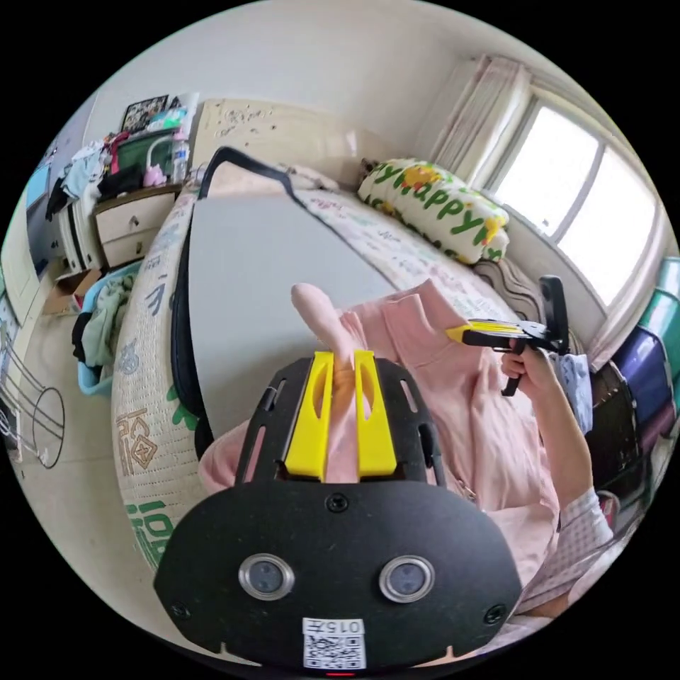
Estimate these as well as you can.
Estimate the camera's range to the spot at pixel (515, 314). Tell me briefly. Answer: Approximately 92.4 centimeters.
the depth at the spot at pixel (403, 222)? Answer in a sentence. Answer: That's 113.5 centimeters.
Range to the spot at pixel (195, 357)? Answer in a sentence. Answer: The spot at pixel (195, 357) sits about 21.5 centimeters away.
In terms of distance to the camera, which is greater: the spot at pixel (324, 180) or the spot at pixel (386, 489)? Answer in a sentence. Answer: The spot at pixel (324, 180) is more distant.
From the camera, how far is the spot at pixel (273, 218)? Answer in a sentence. Answer: It's roughly 56.4 centimeters from the lens.
The spot at pixel (265, 449) — depth? Tell me briefly. Answer: Close to 6.4 centimeters.
